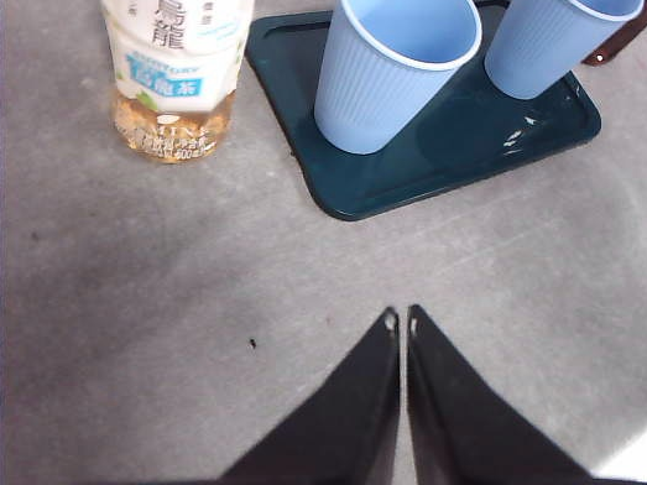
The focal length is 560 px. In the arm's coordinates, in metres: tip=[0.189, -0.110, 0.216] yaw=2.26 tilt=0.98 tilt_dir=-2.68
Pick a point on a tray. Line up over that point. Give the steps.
Tray: pixel (475, 133)
Going straight down, the gripper lands at: (279, 461)
Gap right in the image ~ 0.120 m
Gap up in the image ~ 0.230 m
Image right, in the arm's axes = (cos(yaw), sin(yaw)) = (cos(2.26), sin(2.26)) = (-0.636, 0.772)
Image up, in the arm's axes = (-sin(yaw), cos(yaw)) = (-0.772, -0.636)
Move = gap right * image right + gap up * image up = 0.120 * (-0.636, 0.772) + 0.230 * (-0.772, -0.636) = (-0.254, -0.054) m
Goal = tip + move = (0.189, -0.110) + (-0.254, -0.054) = (-0.065, -0.164) m
Length of the move = sqrt((-0.254)**2 + (-0.054)**2) = 0.260 m
Lined up before moving (within 0.02 m)? 0.260 >= 0.02, so no
